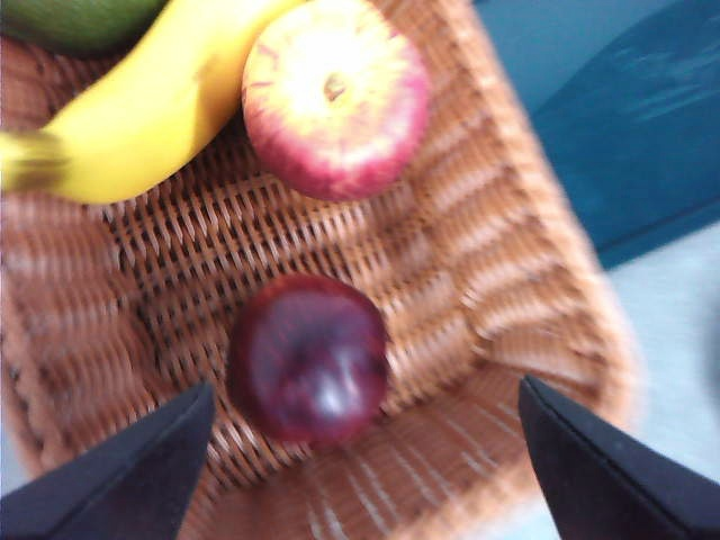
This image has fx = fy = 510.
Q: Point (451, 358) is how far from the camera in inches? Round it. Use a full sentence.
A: Along the camera's viewing axis, point (451, 358) is 9 inches out.
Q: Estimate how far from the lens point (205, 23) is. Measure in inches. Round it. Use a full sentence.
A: The distance from the camera to point (205, 23) is 7 inches.
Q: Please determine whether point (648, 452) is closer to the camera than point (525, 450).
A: yes
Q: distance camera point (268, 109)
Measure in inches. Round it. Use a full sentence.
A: Point (268, 109) lies at roughly 7 inches from the camera.
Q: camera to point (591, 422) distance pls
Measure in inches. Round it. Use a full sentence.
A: The distance from the camera to point (591, 422) comes out to 4 inches.
